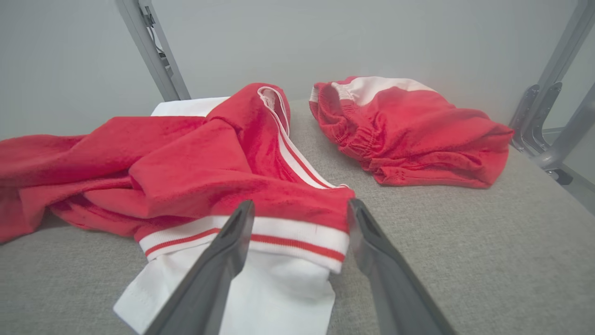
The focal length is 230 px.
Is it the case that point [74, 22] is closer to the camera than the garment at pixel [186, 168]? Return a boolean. false
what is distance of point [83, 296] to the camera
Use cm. 14.0
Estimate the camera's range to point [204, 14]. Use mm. 494
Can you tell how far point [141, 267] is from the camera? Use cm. 15.0
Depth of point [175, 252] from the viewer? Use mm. 148
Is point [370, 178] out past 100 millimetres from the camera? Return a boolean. true
